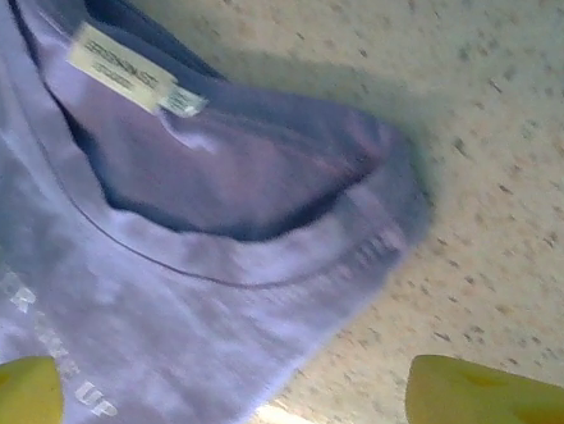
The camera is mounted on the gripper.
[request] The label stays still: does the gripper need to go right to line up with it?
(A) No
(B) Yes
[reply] (A) No
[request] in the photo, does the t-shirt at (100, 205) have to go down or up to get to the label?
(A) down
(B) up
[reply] (B) up
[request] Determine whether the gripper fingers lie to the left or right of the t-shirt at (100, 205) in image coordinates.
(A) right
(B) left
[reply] (A) right
